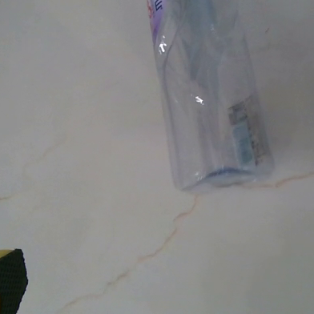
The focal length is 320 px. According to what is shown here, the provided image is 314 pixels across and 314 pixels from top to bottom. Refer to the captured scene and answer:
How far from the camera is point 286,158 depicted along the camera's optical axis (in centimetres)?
18.5

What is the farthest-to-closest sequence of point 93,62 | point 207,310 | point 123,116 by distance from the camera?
1. point 93,62
2. point 123,116
3. point 207,310

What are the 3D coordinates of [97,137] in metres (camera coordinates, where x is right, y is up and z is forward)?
(-0.045, 0.015, 0.242)

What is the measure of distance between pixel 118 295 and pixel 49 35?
0.742ft

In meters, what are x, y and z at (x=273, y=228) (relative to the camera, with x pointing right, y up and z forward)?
(0.068, -0.042, 0.180)

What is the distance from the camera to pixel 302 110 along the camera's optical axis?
0.611 ft

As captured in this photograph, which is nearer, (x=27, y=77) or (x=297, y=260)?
(x=297, y=260)

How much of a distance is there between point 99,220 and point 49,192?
0.051 metres

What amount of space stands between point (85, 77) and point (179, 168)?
0.114 m

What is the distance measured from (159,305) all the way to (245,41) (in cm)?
18.2

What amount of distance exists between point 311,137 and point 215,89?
68 millimetres

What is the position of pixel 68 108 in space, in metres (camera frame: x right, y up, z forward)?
(-0.072, 0.039, 0.259)

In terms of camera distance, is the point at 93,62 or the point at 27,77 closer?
the point at 93,62

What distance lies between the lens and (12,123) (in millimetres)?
281

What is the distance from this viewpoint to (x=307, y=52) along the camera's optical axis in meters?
0.192

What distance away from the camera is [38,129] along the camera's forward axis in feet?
0.879

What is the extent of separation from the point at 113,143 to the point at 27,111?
0.311 feet

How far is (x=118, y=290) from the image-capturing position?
0.210 metres

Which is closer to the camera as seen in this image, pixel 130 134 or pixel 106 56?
pixel 130 134

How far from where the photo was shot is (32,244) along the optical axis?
246mm

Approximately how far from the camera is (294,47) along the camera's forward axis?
0.643ft

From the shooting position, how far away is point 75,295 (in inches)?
8.73

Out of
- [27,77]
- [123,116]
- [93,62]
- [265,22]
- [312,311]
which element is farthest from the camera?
[27,77]
